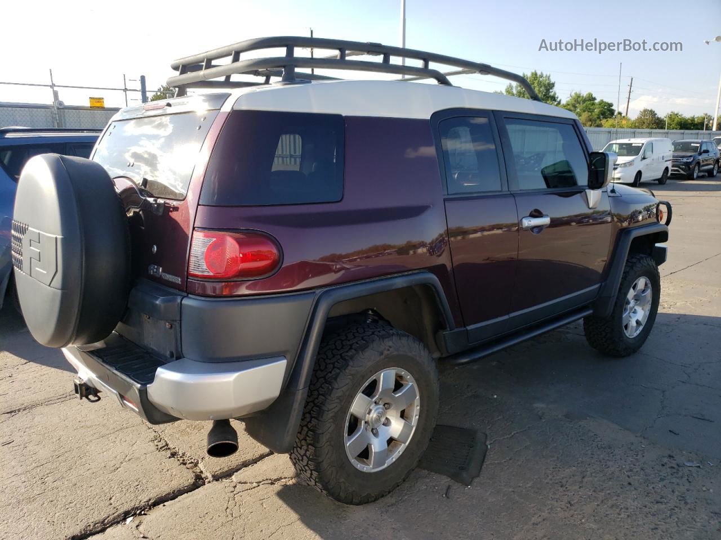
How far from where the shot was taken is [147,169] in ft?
9.09

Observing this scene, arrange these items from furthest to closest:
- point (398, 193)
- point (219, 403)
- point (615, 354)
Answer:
point (615, 354), point (398, 193), point (219, 403)

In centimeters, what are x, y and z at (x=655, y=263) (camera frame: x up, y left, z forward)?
(6, -259, 489)

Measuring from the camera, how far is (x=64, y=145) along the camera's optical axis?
587cm

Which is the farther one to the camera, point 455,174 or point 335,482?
point 455,174

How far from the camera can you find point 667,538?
2537 mm

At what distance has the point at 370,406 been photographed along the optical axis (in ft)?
8.89

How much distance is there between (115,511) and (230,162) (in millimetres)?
1809

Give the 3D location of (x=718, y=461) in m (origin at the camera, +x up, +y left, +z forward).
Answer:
(-1.10, -2.04, 3.18)

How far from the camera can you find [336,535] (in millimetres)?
2574

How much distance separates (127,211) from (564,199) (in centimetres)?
280

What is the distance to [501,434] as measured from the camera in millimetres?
3471

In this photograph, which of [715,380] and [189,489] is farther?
[715,380]

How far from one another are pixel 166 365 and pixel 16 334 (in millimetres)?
3934

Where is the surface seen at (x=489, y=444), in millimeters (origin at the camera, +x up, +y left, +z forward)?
(-1055, -779, 3354)

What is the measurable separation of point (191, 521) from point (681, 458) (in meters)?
2.72

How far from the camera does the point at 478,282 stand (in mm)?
3219

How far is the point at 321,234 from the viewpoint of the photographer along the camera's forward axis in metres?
2.43

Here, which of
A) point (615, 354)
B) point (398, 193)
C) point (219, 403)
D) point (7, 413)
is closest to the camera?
point (219, 403)

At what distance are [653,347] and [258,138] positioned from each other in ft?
13.9

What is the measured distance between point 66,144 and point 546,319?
16.8 ft

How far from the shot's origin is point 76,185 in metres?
2.40

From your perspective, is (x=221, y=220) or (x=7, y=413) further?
(x=7, y=413)
